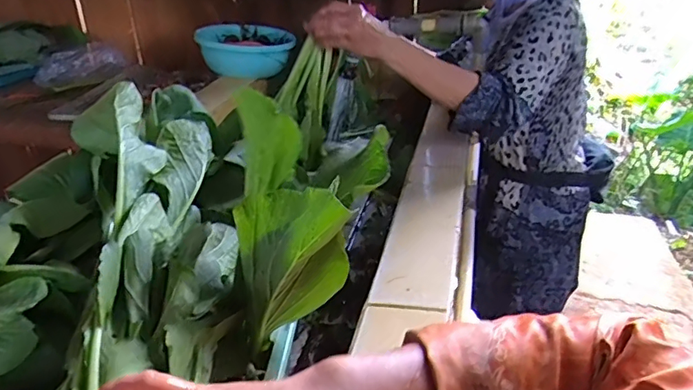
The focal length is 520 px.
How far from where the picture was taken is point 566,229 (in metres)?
1.120

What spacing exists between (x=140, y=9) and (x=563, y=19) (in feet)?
4.861

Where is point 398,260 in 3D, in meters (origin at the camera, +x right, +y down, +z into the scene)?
(0.067, 0.085, 0.668)

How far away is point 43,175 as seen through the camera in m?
0.647

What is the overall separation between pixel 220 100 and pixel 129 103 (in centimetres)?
97.6

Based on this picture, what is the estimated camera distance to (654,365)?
302 mm

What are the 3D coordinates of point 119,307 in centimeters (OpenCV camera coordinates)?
(-17.9, 8.9, 41.2)

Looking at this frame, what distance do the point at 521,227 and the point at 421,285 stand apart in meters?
0.581

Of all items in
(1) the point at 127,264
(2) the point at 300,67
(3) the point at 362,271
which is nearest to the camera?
(1) the point at 127,264

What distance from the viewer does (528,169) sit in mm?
1079

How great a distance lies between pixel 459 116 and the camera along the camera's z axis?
85.2cm

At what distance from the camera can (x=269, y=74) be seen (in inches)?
58.43

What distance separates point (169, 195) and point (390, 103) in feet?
3.602

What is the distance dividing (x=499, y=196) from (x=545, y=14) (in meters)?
0.382

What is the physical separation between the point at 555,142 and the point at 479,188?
18.5 cm

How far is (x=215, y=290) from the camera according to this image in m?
0.475

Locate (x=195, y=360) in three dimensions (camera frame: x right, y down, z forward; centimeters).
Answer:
(-10.9, 12.0, 37.6)

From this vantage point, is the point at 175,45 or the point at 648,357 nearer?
the point at 648,357

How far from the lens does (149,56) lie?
1936mm

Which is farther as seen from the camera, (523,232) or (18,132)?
(18,132)

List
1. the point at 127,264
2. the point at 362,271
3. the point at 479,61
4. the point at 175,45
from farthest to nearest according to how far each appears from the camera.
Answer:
the point at 175,45
the point at 479,61
the point at 362,271
the point at 127,264

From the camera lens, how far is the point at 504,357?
30.9 centimetres

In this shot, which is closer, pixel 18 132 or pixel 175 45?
pixel 18 132
